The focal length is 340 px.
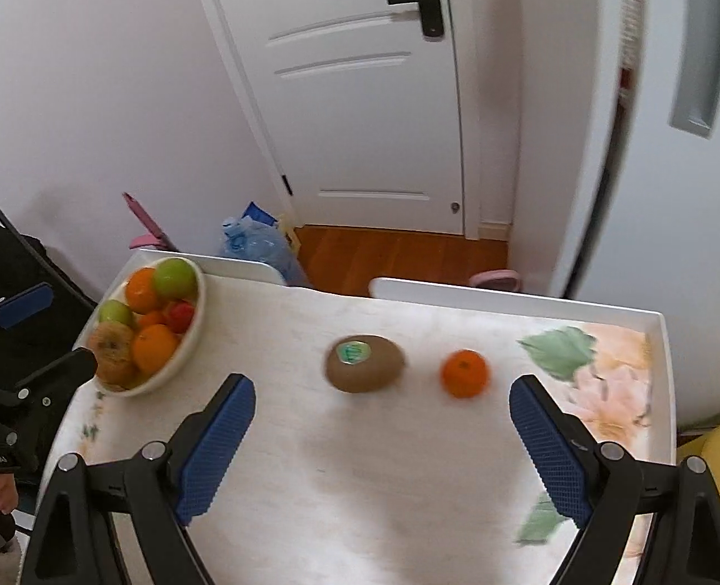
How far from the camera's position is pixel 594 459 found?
0.06 meters

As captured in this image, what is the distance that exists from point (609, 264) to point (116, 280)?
0.62 metres

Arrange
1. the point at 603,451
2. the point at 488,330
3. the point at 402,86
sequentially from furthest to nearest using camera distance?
the point at 402,86 > the point at 488,330 > the point at 603,451

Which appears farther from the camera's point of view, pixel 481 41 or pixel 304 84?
pixel 304 84

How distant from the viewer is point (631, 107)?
16.1 centimetres

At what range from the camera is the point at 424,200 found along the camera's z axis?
128.3 centimetres

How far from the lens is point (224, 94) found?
1.03m

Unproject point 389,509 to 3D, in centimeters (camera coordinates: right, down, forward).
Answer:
(1.9, 16.0, 21.3)

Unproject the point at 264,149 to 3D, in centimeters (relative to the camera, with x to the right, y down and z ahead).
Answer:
(-40.1, -58.8, 128.9)

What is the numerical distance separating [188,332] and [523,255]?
69.5 cm

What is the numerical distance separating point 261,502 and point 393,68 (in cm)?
109.0

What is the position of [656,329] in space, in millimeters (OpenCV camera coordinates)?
(253, 34, 209)

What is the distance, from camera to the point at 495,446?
22.4cm

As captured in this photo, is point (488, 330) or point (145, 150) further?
point (145, 150)

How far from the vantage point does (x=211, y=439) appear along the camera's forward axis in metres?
0.08

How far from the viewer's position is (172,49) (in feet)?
2.49

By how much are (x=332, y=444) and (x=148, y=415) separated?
0.707 feet

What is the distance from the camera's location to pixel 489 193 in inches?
45.20

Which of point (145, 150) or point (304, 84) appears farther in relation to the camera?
point (304, 84)

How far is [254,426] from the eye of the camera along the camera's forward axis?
27.7cm

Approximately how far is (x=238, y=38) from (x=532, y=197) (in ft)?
3.58

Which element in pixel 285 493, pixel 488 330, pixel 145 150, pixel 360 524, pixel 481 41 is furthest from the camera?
pixel 145 150

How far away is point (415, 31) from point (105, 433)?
1.12 m
